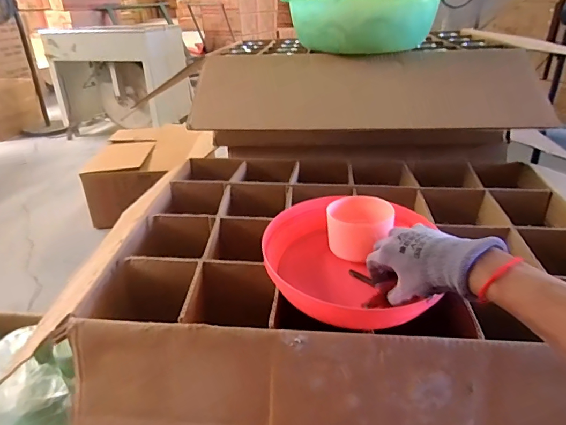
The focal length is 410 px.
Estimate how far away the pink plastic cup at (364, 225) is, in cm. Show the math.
Edges: (327, 225), (394, 225)
Real size ≈ 9.0 cm
Size in pixels = 394 - 327 = 67 px
Distance = focal length · real size / size in pixels = 410 · 9.0 / 67 = 55.1 cm
